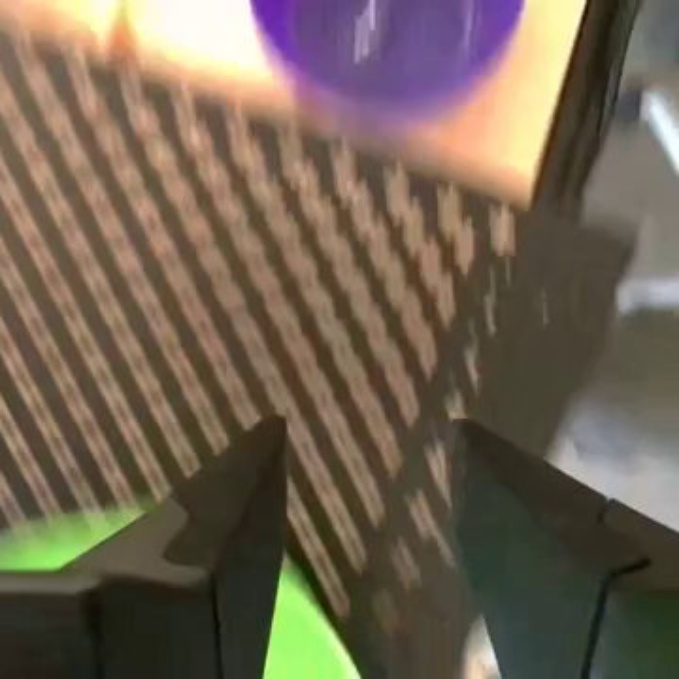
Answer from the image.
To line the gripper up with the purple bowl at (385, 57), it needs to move twenty-two millimetres to the right.
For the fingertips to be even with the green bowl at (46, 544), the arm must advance sixty-two millimetres.
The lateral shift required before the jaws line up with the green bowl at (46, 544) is ninety-seven millimetres to the left.
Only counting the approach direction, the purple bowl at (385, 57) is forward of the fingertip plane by two hundred forty-seven millimetres.
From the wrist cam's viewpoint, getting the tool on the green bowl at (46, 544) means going down.
